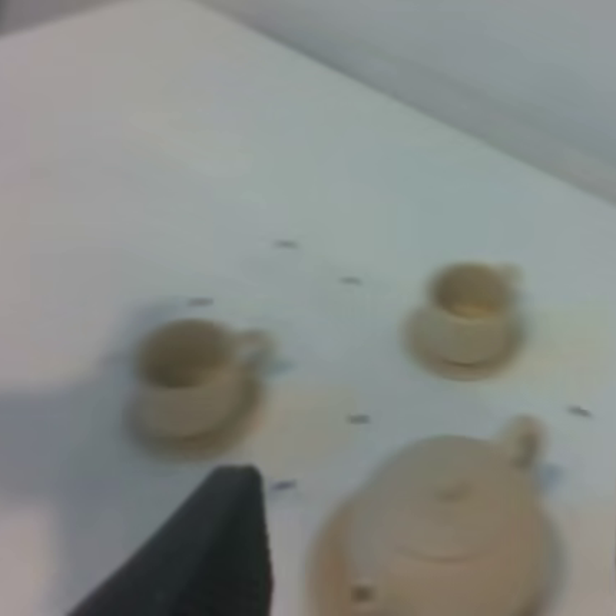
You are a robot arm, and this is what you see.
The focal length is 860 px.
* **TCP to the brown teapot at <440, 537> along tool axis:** 7.2 inches
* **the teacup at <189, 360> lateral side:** left
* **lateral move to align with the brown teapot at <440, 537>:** 0.6 inches to the right
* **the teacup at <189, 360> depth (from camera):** 18.5 inches
